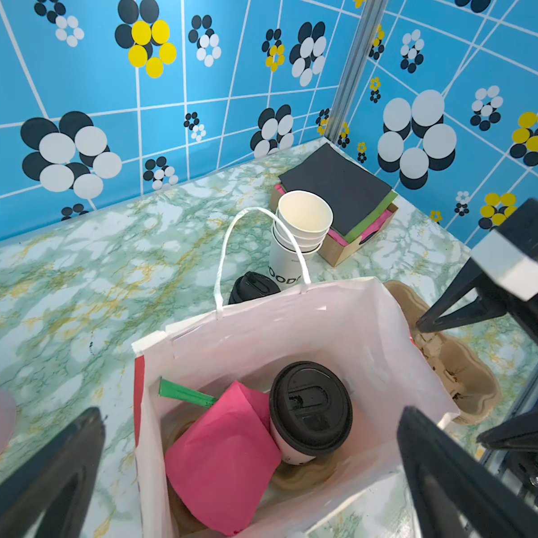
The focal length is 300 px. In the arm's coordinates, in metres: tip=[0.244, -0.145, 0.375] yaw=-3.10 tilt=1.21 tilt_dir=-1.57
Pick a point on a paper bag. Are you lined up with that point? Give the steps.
Paper bag: at (289, 335)
Going straight down, the gripper lands at: (210, 505)
Gap right in the picture ≈ 0.070 m
Gap up in the picture ≈ 0.125 m
Picture right, in the arm's axes = (cos(yaw), sin(yaw)) = (cos(-3.10), sin(-3.10)) = (-0.999, -0.042)
Picture up, in the arm's axes = (-sin(yaw), cos(yaw)) = (0.042, -0.999)
Move = gap right × picture right + gap up × picture up = 0.070 × (-0.999, -0.042) + 0.125 × (0.042, -0.999) = (-0.065, -0.128) m
New position = tip + move = (0.244, -0.145) + (-0.065, -0.128) = (0.179, -0.273) m
Length of the move = √((-0.065)² + (-0.128)²) = 0.144 m
Lined up (within 0.02 m)? 0.144 ≥ 0.02, so no
